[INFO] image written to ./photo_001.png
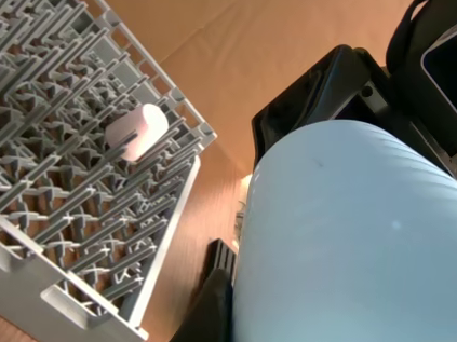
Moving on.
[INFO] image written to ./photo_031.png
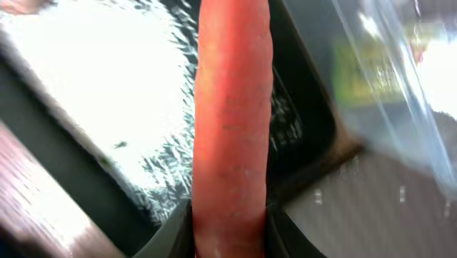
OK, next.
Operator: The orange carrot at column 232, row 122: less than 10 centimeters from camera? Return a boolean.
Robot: True
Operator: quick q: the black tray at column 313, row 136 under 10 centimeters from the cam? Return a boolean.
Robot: False
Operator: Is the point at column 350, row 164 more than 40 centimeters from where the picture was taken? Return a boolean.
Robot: False
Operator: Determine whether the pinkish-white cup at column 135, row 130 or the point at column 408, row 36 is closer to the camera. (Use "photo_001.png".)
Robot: The point at column 408, row 36
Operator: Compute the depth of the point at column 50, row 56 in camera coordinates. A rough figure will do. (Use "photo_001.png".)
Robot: 51 centimeters
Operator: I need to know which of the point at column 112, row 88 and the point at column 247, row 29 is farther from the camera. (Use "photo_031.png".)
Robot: The point at column 112, row 88
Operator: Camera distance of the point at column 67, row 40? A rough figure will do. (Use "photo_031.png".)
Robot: 17 centimeters
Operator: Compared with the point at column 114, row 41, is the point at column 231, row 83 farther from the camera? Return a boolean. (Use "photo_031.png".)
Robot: False
